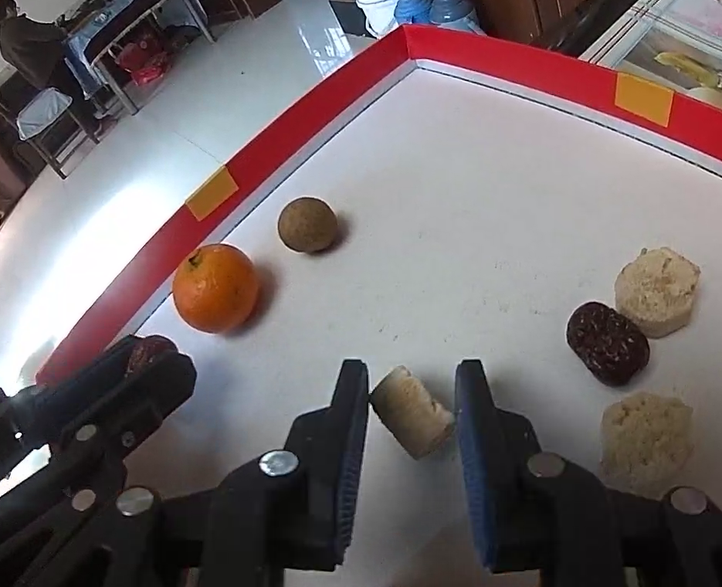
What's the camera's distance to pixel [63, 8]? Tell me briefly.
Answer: Depth: 334.6 cm.
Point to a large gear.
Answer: I don't see any large gear in this image.
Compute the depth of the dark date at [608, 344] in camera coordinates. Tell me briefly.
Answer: That's 11.3 cm.
